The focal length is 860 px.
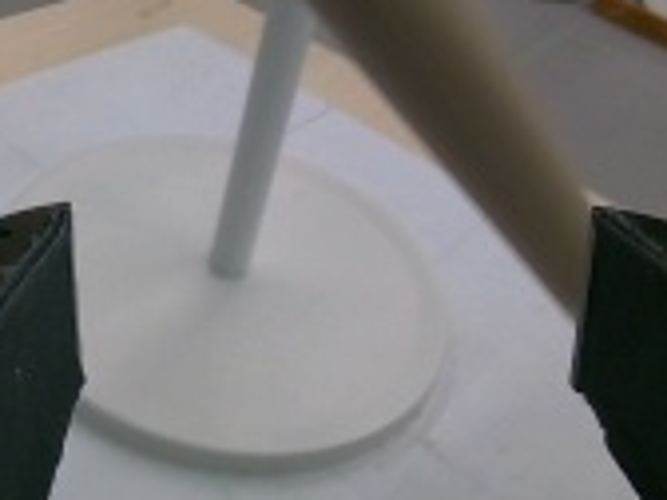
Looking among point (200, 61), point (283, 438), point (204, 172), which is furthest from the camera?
point (200, 61)

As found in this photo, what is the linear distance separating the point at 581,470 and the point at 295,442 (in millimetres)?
129

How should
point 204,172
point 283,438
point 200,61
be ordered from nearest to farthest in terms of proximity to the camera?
point 283,438
point 204,172
point 200,61

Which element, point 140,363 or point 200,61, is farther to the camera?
point 200,61

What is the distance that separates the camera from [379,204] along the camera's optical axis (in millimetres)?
488

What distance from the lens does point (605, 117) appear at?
7.275 ft

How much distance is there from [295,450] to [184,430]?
0.043 meters

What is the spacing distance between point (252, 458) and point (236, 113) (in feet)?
0.848

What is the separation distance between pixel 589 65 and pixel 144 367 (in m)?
2.310

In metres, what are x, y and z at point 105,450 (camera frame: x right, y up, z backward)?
(-0.085, -0.074, -0.315)

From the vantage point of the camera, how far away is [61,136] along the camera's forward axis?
45.4 cm

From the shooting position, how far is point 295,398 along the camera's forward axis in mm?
346

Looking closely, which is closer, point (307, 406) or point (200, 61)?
point (307, 406)

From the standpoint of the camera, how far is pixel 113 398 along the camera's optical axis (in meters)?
0.319

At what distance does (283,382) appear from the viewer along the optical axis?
351mm

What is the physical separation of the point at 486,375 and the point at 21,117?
27.9 centimetres

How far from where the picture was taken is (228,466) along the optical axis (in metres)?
0.322

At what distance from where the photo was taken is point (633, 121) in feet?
7.362

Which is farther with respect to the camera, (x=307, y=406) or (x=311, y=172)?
(x=311, y=172)

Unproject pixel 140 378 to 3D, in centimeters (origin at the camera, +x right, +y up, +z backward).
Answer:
(-7.5, -5.0, -33.1)

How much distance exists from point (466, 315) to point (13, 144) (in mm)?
249

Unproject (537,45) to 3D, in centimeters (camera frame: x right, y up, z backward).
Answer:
(56.5, 57.4, -246.6)

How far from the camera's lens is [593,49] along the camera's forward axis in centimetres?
253.6
